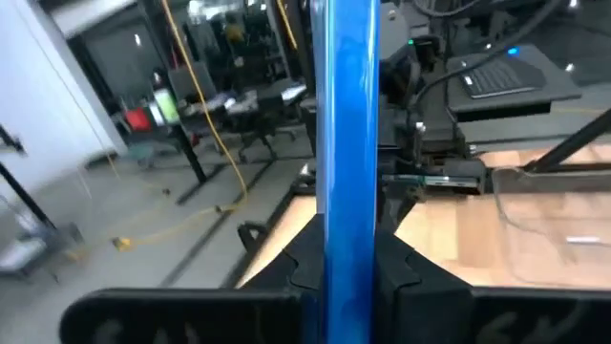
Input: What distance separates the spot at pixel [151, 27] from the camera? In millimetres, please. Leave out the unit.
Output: 3696
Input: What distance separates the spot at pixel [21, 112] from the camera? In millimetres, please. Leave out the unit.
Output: 3453
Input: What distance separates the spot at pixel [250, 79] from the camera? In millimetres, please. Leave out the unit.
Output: 3674
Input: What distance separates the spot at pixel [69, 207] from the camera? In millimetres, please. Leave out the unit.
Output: 3561
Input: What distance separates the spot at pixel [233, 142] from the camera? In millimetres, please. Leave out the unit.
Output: 3994
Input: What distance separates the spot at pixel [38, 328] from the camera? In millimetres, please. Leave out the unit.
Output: 1934
